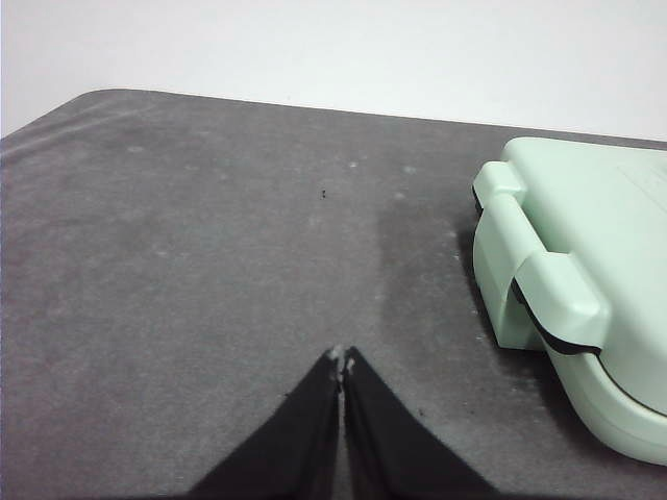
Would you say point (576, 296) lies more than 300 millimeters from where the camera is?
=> no
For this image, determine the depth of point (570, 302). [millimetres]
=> 219 millimeters
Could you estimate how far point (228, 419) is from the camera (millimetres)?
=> 240 millimeters
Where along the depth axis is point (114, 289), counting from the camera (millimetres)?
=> 316 millimeters
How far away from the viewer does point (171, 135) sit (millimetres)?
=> 551 millimeters
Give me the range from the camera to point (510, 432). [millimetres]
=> 250 millimeters
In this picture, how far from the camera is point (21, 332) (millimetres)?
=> 276 millimeters
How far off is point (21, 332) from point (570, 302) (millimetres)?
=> 298 millimeters
